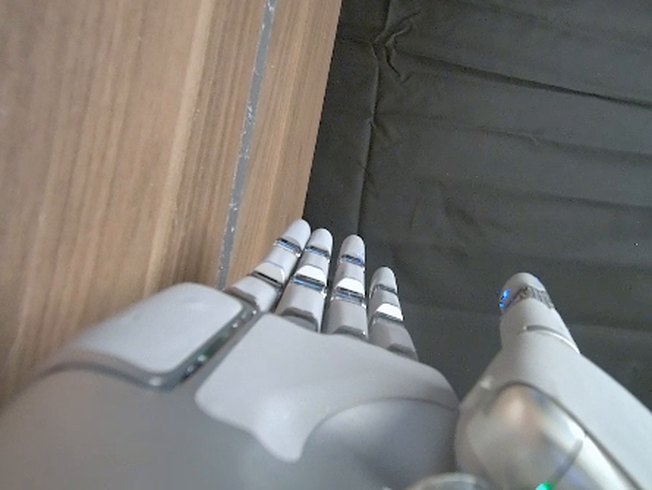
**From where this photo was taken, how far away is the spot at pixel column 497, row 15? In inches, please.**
20.9 in.

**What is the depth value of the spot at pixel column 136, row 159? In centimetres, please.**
15.8 cm.

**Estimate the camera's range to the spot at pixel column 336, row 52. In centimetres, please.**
56.6 cm.

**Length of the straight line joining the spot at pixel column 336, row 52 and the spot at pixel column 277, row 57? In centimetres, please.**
31.4 cm.

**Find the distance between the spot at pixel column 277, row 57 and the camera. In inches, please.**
11.7 in.

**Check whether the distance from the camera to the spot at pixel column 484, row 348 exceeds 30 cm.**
Yep.

